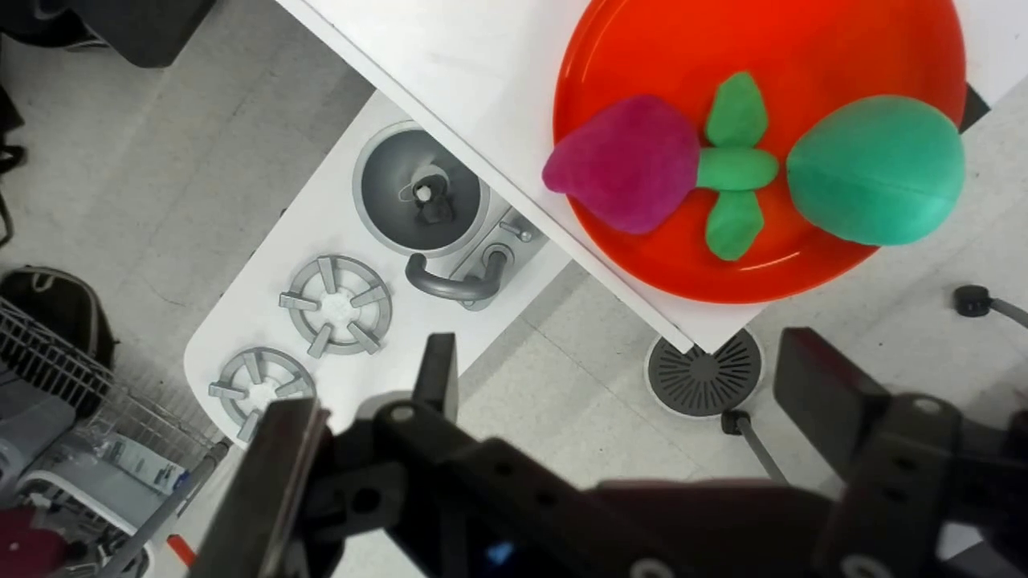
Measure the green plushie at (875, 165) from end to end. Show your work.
Real size ≈ 6.4 cm
Endpoints: (875, 96), (875, 245)
Size in pixels = 245 − 96 = 149 px
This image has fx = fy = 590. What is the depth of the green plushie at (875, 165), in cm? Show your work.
Distance from the camera = focal length × real size / size in pixels = 590 × 6.4 / 149 = 25.3 cm
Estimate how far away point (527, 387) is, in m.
1.264
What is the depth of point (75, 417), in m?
1.197
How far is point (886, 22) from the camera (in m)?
0.270
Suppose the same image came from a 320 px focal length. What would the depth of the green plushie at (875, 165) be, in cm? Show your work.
Distance from the camera = focal length × real size / size in pixels = 320 × 6.4 / 149 = 13.7 cm
